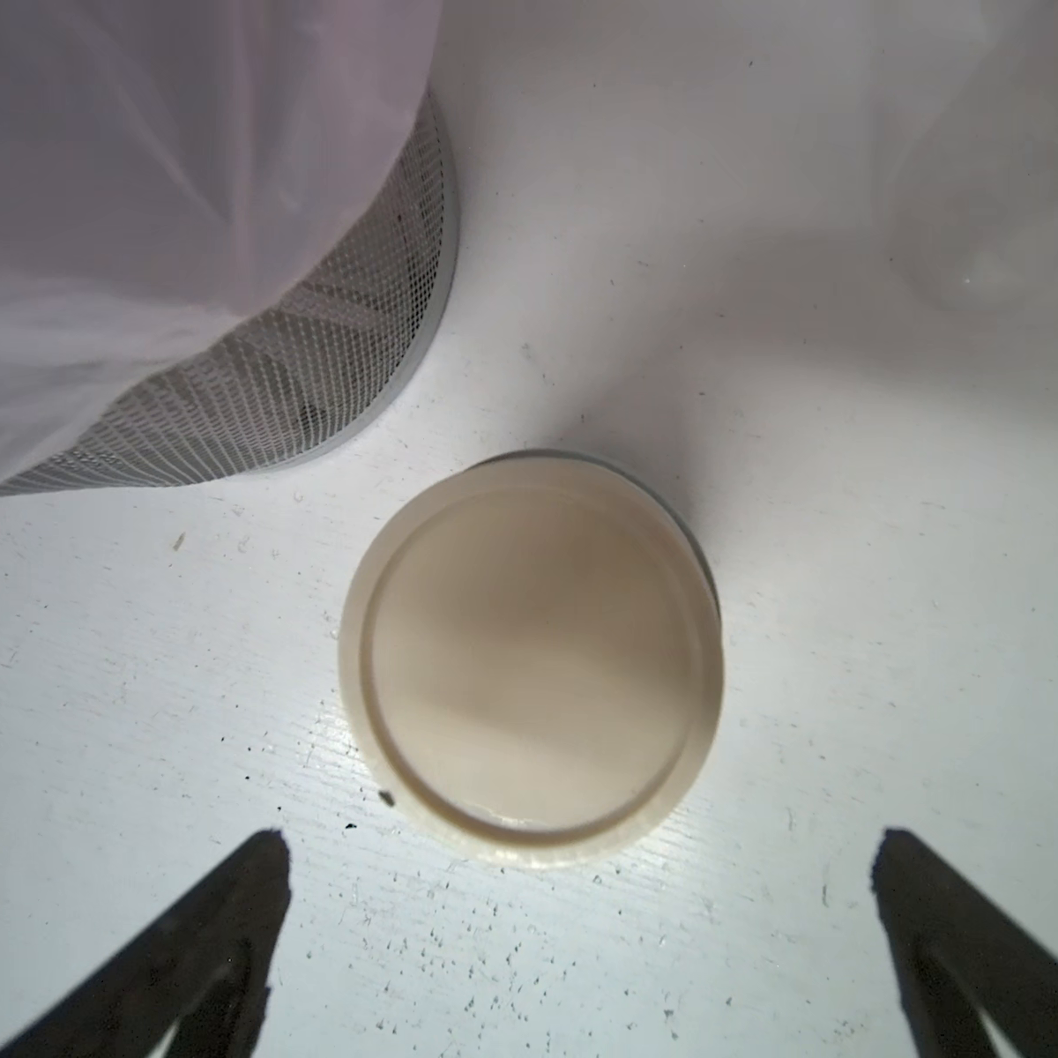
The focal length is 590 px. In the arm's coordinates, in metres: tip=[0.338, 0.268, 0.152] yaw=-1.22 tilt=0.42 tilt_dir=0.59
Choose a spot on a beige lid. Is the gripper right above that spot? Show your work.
Beige lid: pixel (530, 655)
Going straight down, the gripper lands at: (594, 776)
Error right in the image: about -0.014 m
Error up in the image: about 0.023 m
Image right, in the arm's axes = (cos(yaw), sin(yaw)) = (cos(-1.22), sin(-1.22)) = (0.344, -0.939)
Image up, in the arm's axes = (-sin(yaw), cos(yaw)) = (0.939, 0.344)
Move = error right * image right + error up * image up = -0.014 * (0.344, -0.939) + 0.023 * (0.939, 0.344) = (0.017, 0.021) m
New position = tip + move = (0.338, 0.268) + (0.017, 0.021) = (0.355, 0.289) m
Distance to move = sqrt(0.017^2 + 0.021^2) = 0.027 m
Lined up (within 0.02 m)? 0.027 >= 0.02, so no
